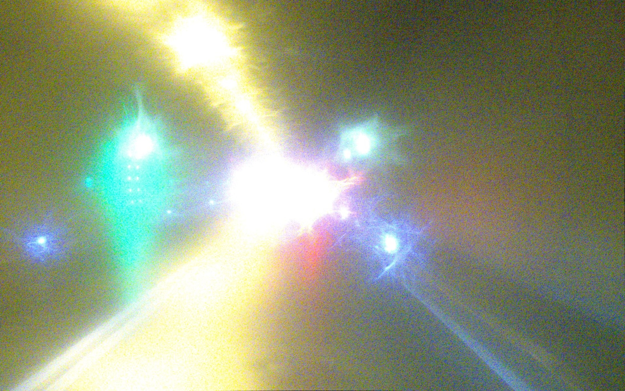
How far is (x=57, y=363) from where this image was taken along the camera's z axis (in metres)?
8.55

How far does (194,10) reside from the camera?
2239cm

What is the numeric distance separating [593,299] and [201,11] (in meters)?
12.6

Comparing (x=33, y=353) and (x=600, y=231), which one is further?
(x=600, y=231)

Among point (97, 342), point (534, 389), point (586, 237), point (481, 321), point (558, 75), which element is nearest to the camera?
point (534, 389)

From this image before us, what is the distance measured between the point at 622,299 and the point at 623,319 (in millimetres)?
452

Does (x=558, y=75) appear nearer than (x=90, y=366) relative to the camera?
No

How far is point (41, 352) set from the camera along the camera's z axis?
869 centimetres

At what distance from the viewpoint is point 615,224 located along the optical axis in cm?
1132

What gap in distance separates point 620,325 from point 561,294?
269 cm

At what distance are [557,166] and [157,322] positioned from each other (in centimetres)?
562

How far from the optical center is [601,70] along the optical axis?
12.3 m

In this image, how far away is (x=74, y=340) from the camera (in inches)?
393

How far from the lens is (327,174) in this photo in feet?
120

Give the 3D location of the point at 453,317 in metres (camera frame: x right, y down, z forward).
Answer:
(1.58, 1.39, 12.34)

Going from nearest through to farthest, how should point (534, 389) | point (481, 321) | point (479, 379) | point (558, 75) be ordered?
point (534, 389) → point (479, 379) → point (481, 321) → point (558, 75)

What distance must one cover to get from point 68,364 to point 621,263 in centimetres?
554

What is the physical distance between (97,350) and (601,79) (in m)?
6.63

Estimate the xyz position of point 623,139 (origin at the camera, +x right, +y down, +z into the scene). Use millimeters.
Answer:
(3307, -544, 11778)

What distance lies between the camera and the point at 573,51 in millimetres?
13768

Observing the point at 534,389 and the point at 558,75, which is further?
the point at 558,75

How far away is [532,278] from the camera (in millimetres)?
15248

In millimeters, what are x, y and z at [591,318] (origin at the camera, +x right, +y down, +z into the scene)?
(2749, 1237, 10921)
